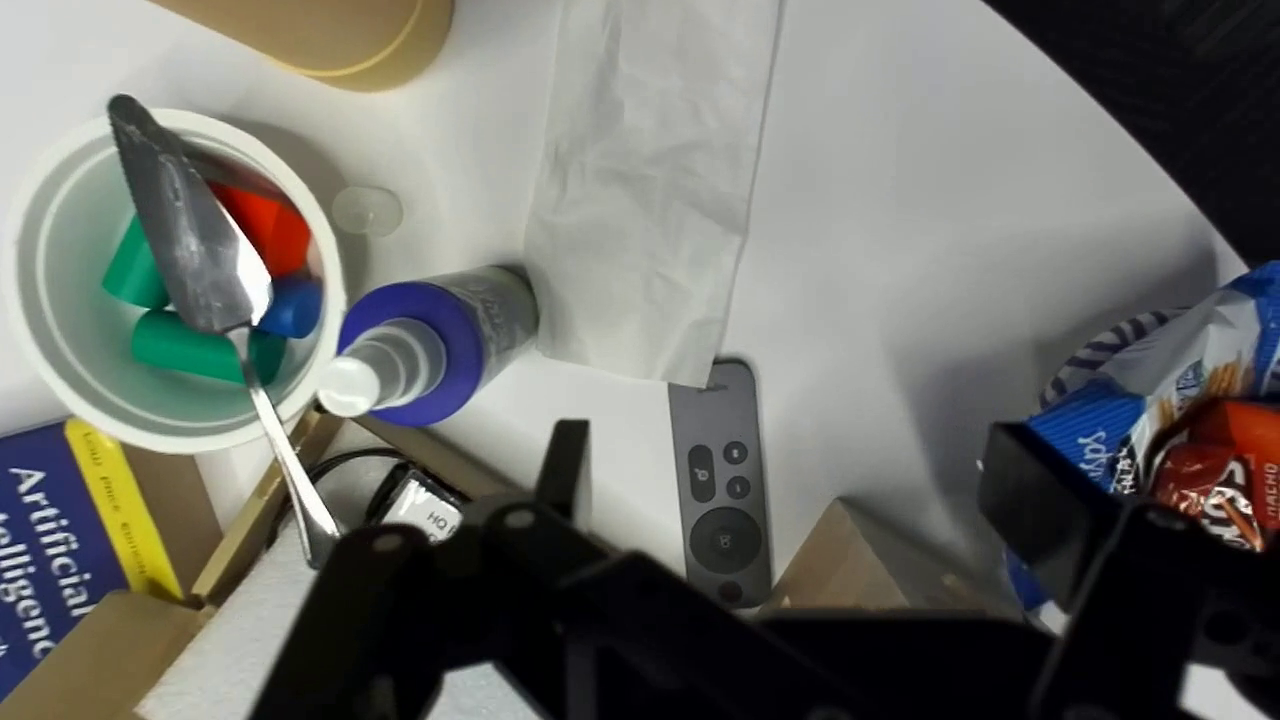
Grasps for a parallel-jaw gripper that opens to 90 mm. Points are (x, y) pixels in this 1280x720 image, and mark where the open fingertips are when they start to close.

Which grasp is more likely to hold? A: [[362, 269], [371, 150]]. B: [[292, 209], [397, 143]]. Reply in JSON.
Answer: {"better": "A", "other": "slips"}

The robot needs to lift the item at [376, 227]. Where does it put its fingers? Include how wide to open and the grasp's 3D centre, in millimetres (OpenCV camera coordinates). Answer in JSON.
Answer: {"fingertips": [[370, 166], [370, 256]], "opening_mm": 45, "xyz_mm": [-139, -77, 372]}

